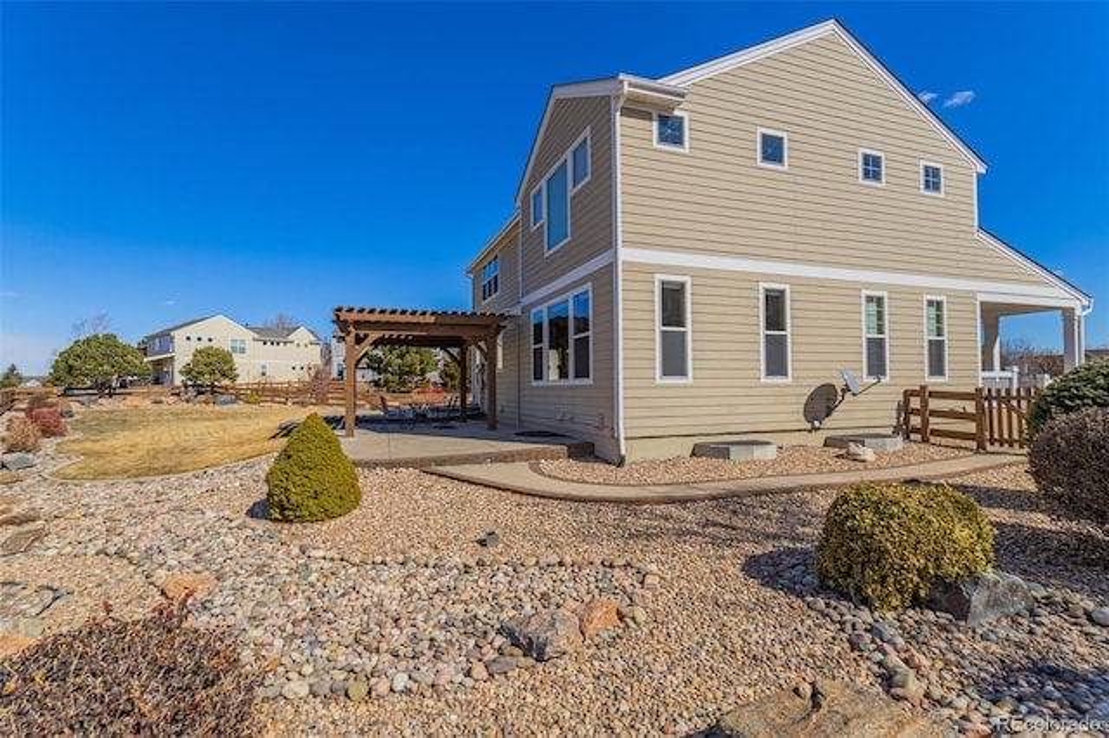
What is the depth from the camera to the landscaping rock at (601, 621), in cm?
334.2
